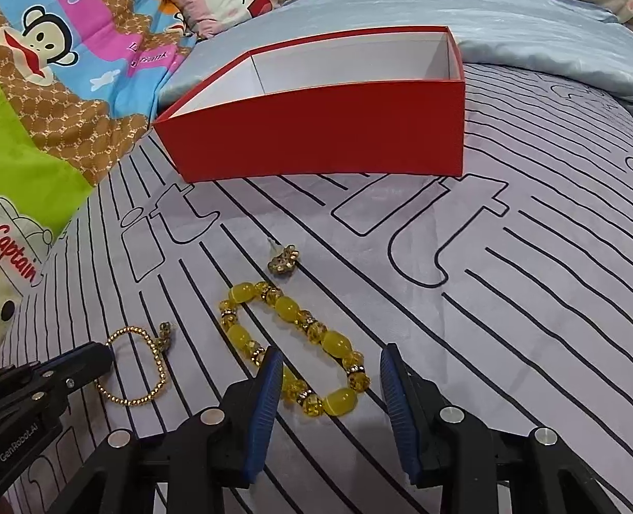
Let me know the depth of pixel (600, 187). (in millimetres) 150
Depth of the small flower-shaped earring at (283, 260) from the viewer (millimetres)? 175
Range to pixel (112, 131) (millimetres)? 443
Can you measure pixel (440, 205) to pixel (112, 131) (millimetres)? 537
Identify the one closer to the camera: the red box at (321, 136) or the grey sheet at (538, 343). grey sheet
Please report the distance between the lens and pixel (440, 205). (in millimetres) 176
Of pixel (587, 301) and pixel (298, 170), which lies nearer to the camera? pixel (587, 301)
